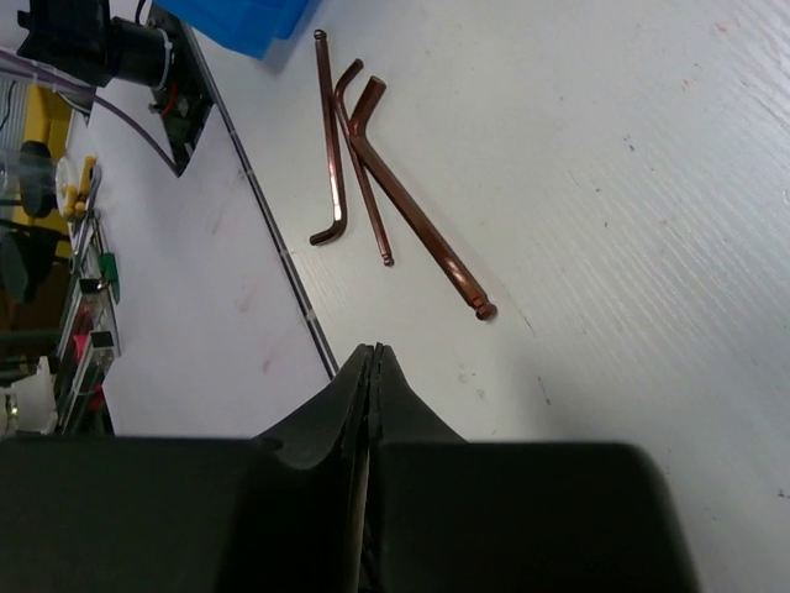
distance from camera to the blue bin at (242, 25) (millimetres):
356
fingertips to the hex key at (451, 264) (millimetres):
146
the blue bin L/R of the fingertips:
left
